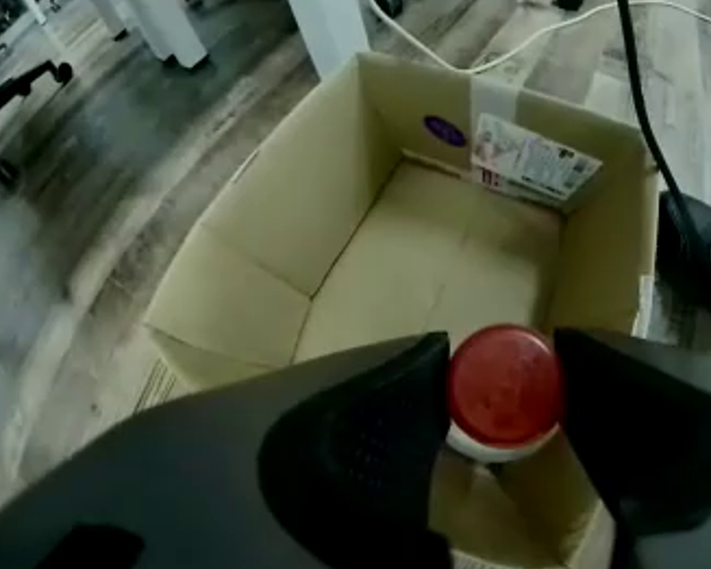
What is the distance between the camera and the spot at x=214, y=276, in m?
around 0.260 meters
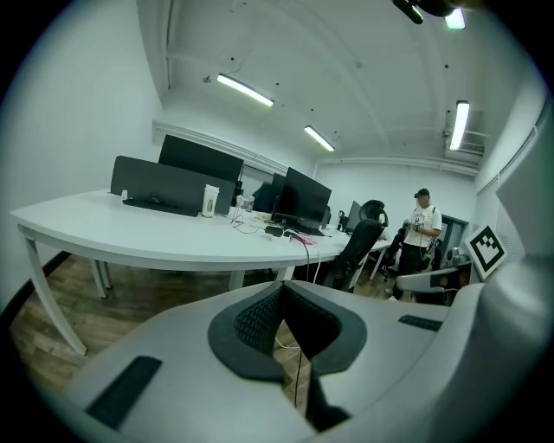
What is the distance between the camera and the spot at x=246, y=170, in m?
around 3.991 meters
